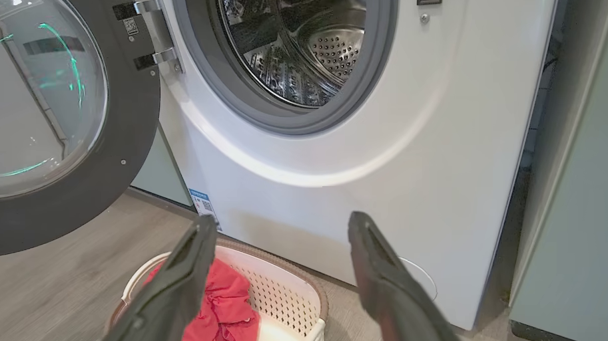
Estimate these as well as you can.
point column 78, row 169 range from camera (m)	0.452
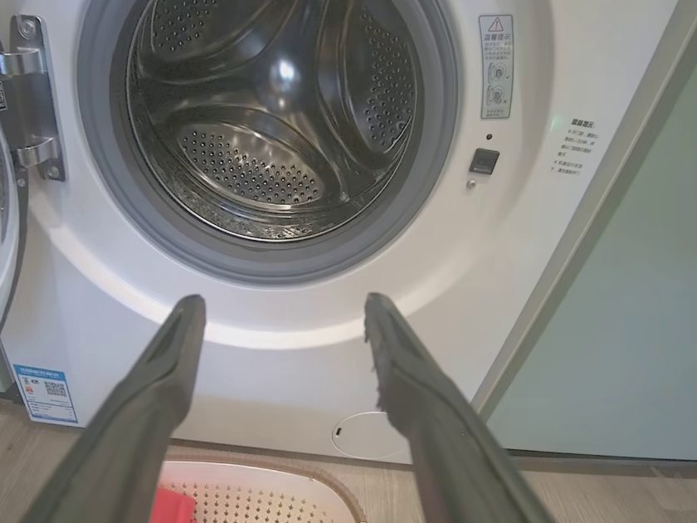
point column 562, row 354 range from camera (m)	0.522
